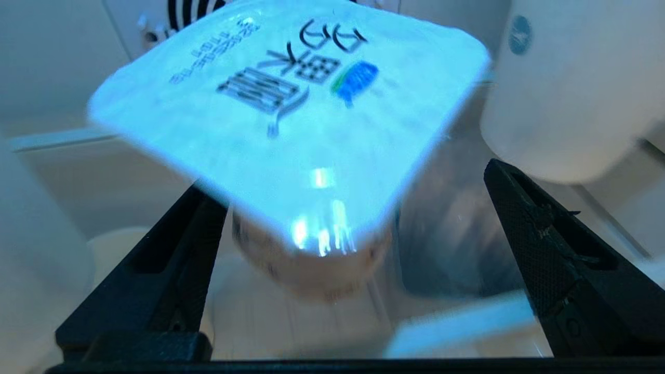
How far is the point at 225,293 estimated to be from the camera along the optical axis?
0.833ft

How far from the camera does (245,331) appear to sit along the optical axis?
9.34 inches

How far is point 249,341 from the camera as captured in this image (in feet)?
0.765

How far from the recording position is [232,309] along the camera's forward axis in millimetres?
247

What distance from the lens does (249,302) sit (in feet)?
0.820

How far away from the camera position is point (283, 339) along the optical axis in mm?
234

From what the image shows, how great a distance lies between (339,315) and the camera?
0.243 meters

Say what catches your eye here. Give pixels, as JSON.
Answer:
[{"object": "square printed foil lid", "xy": [291, 119]}, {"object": "taller white container", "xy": [566, 88]}]

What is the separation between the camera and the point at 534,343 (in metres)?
0.226
